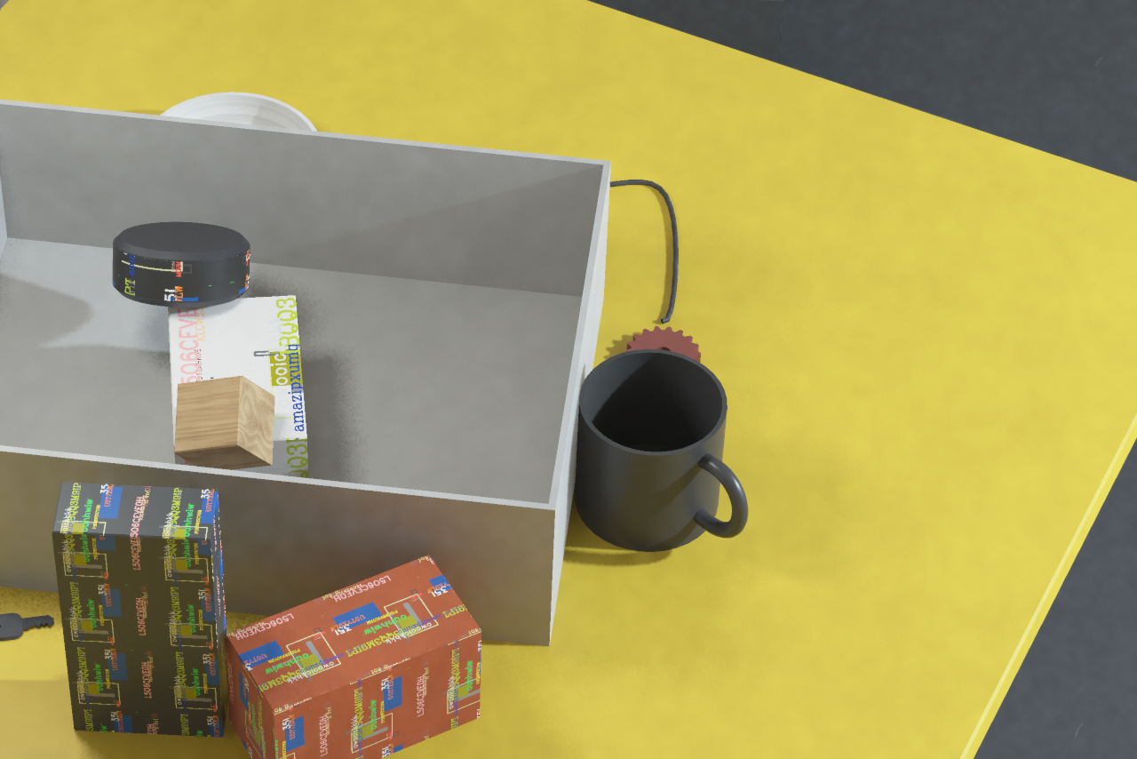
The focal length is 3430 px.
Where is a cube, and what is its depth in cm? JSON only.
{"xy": [225, 423], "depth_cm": 201.0}
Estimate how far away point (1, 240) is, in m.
2.24
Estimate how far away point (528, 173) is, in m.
2.17
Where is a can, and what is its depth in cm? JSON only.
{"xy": [180, 264], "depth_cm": 209.9}
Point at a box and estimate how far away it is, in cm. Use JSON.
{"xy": [356, 669], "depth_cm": 191.2}
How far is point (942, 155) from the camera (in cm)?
235.1
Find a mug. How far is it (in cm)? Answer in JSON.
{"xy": [654, 483], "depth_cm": 204.4}
